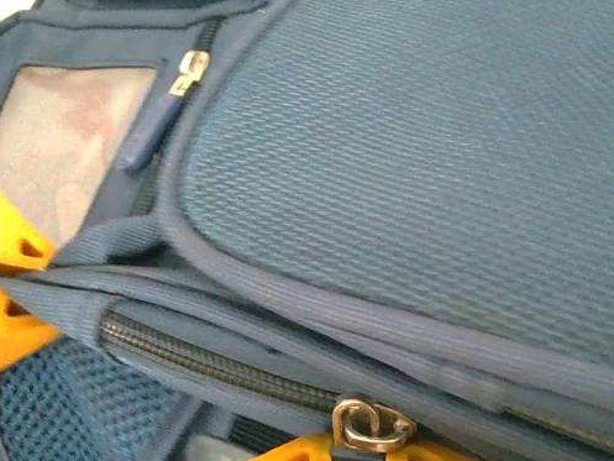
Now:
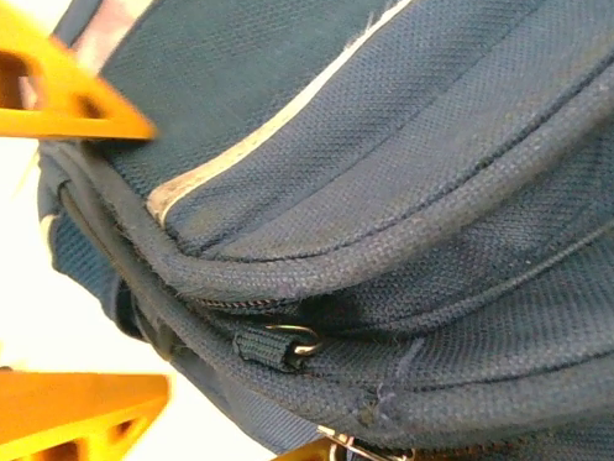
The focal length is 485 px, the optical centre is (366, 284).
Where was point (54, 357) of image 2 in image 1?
out of view
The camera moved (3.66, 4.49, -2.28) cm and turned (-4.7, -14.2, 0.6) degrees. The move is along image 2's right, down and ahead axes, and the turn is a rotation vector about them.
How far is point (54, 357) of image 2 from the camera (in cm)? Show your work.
Same point in image 1: out of view, so can't triangulate
Depth by eye ≈ 31.4 cm
